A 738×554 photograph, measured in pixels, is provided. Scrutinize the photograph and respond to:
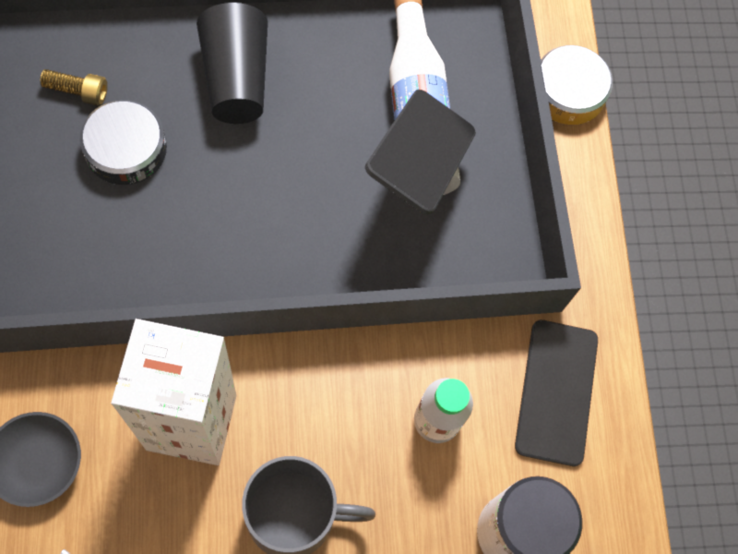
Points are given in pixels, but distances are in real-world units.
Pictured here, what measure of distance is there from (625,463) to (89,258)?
57.4cm

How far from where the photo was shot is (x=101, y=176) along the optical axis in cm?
104.4

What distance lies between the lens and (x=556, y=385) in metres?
1.009

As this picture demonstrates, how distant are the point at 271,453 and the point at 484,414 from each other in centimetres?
21.3

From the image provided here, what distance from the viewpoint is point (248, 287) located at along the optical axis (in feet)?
3.369

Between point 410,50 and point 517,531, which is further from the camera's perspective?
point 410,50

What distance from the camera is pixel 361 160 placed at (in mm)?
1085

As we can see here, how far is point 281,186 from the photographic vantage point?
1.068 metres

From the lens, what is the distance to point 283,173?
1.073m

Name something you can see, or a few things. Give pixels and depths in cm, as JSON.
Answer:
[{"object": "cup", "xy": [234, 60], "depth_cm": 103.7}, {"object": "phone", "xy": [556, 393], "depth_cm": 100.6}]

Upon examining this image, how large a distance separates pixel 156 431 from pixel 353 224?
319 millimetres

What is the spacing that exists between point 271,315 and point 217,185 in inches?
7.11

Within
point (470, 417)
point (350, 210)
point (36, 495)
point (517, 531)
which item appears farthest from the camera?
point (350, 210)

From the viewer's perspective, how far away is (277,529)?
0.946 m

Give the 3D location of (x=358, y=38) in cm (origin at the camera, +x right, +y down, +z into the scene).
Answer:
(-1.2, -26.8, 113.7)

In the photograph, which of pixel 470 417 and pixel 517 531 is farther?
pixel 470 417

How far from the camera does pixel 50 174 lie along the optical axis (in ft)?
3.459

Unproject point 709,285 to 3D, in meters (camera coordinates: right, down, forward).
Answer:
(0.678, 0.017, 2.012)
